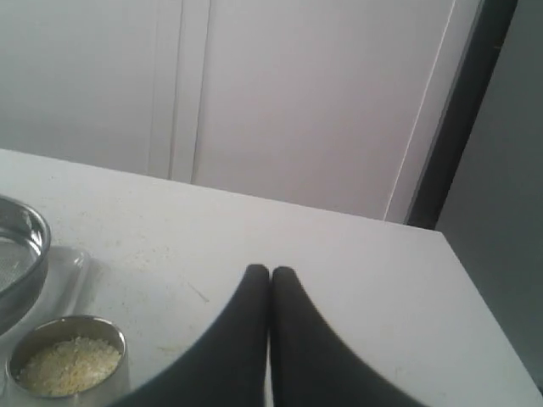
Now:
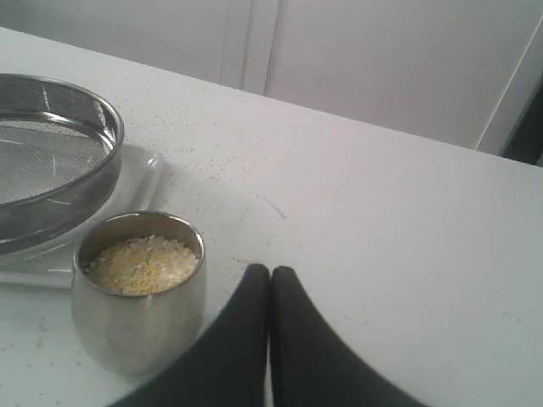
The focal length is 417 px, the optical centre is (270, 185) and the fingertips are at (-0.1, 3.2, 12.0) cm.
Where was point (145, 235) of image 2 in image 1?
[71, 337]
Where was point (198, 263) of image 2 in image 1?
[120, 359]
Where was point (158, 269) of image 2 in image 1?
[84, 368]
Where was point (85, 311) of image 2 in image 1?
out of view
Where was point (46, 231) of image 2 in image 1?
out of view
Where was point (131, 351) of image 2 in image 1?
out of view
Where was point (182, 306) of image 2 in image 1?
[106, 400]
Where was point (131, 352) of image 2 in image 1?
out of view
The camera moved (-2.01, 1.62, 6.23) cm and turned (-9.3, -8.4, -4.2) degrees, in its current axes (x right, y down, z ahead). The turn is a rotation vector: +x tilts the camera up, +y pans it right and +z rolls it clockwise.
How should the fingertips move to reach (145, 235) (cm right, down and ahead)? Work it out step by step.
In image 1: (71, 337)
Lens distortion: small, but the point shifts too little to triangulate reliably
Depth by eye ≈ 26.5 cm
Right of the camera = (x - centre x) * depth / focal length = (145 - 270) * 26.5 / 417 = -7.9 cm
Down from the camera = (y - centre y) * depth / focal length = (235 - 185) * 26.5 / 417 = 3.2 cm
From the fingertips = (right, down, depth) - fingertips = (-7.9, 3.2, 26.5) - (-0.1, 3.2, 12.0) = (-7.8, 0.0, 14.5) cm
Would the fingertips close on that exact spot? no
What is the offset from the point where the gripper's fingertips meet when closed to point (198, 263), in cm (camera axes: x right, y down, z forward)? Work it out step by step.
In image 1: (120, 359)
Lens distortion: small, but the point shifts too little to triangulate reliably
Depth by eye ≈ 23.1 cm
Right of the camera = (x - centre x) * depth / focal length = (198 - 270) * 23.1 / 417 = -4.0 cm
Down from the camera = (y - centre y) * depth / focal length = (263 - 185) * 23.1 / 417 = 4.3 cm
From the fingertips = (right, down, depth) - fingertips = (-4.0, 4.3, 23.1) - (-0.1, 3.2, 12.0) = (-3.9, 1.1, 11.1) cm
Would the fingertips close on that exact spot? no
